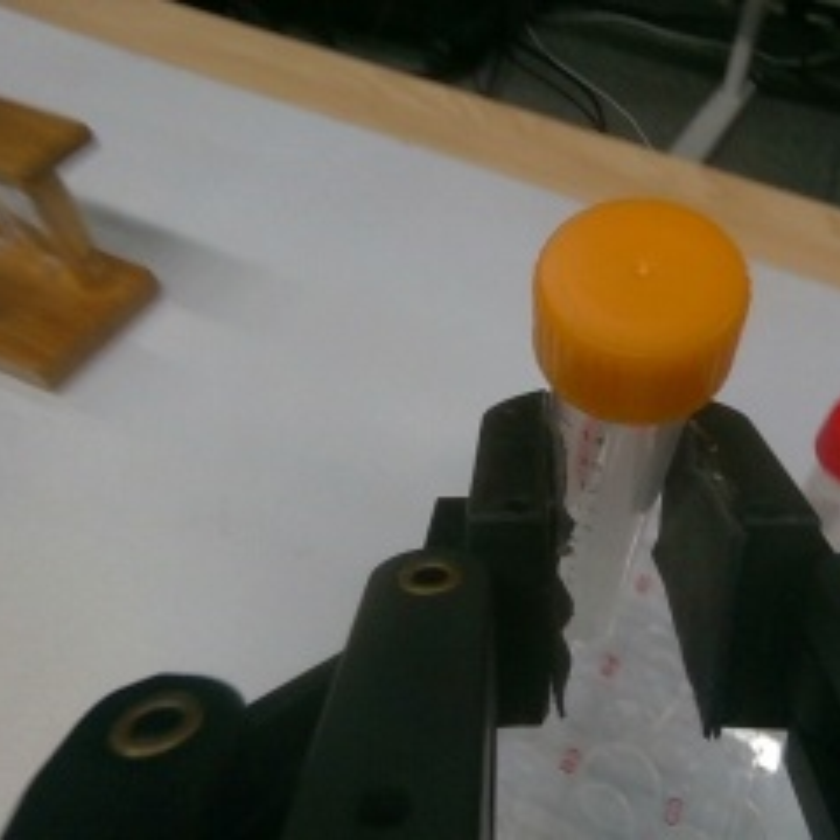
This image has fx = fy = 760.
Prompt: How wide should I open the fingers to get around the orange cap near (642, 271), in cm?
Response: My estimate is 1.6 cm.

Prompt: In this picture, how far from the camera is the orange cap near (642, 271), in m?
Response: Estimated at 0.058 m.

